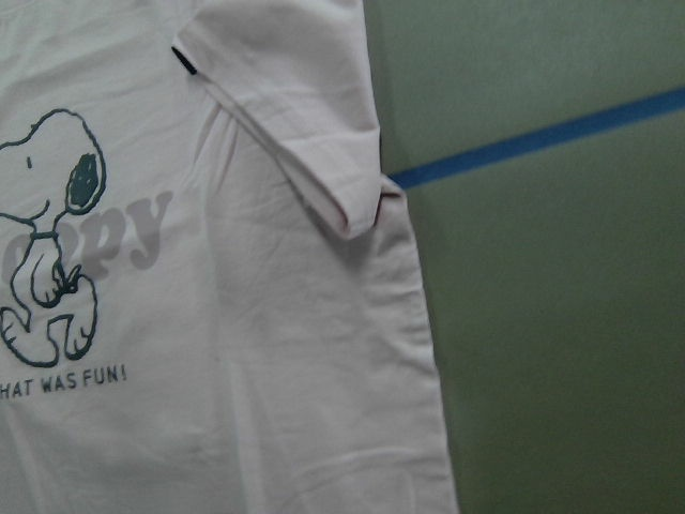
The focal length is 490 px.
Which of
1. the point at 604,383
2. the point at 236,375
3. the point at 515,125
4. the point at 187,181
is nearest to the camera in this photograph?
the point at 604,383

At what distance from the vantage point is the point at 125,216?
307mm

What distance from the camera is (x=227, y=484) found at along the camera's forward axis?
0.874 feet

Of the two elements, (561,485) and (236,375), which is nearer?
(561,485)

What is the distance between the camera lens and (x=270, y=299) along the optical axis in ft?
0.88

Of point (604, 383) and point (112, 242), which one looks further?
point (112, 242)

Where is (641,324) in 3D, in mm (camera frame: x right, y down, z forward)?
(129, 30, 214)

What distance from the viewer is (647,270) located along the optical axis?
21.5cm

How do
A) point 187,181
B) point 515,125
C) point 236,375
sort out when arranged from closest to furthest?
point 515,125 < point 236,375 < point 187,181

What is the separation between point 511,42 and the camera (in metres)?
0.24

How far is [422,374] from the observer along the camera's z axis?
24.2cm

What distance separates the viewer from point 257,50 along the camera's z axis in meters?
0.28

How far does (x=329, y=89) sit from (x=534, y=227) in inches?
4.97

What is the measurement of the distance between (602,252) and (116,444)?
28.6 cm

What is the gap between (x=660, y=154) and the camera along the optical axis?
8.53 inches

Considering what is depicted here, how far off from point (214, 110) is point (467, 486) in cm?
24.3

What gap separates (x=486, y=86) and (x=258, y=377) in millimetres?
190

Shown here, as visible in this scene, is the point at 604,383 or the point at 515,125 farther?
the point at 515,125

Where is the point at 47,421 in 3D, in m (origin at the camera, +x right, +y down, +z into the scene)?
(-0.189, 0.106, 0.315)

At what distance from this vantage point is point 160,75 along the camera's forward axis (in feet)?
1.01

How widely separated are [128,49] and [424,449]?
0.30m

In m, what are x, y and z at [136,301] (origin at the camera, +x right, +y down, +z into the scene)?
(-0.125, 0.028, 0.299)

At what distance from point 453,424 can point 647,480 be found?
0.270ft
